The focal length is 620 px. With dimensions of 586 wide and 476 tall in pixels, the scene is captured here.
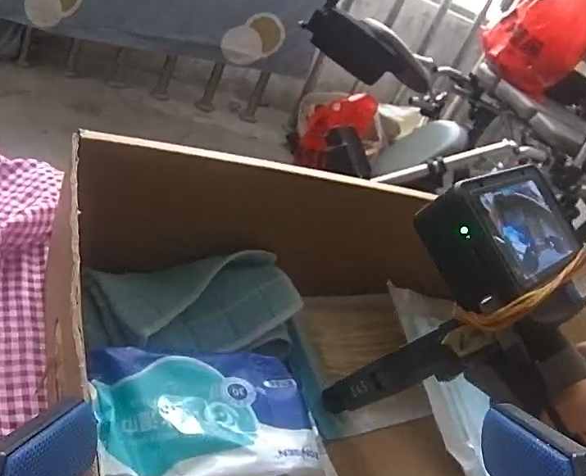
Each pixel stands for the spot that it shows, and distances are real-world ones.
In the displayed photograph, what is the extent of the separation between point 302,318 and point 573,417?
0.699 ft

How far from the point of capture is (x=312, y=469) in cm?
30.0

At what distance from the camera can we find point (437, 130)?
1.205 metres

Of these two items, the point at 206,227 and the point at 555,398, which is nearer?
the point at 555,398

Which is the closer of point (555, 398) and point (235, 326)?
point (555, 398)

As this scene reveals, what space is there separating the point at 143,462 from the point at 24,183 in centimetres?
24.6

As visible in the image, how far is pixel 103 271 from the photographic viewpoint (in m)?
0.369

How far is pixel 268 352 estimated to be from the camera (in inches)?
15.11

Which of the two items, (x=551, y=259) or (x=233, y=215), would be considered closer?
(x=551, y=259)

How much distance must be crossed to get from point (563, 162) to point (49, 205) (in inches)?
42.16

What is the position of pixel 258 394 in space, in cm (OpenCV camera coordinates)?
(-1.8, 8.3, 32.0)

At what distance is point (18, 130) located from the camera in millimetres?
1316

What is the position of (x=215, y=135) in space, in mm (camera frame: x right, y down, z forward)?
(-211, -279, 1653)

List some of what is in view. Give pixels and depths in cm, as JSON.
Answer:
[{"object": "blue wipes pack", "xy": [206, 428], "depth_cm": 28.5}]

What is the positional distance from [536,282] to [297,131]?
60.48 inches

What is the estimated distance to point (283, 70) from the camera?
5.683ft

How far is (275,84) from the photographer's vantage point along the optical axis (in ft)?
5.852

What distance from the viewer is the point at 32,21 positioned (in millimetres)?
1462
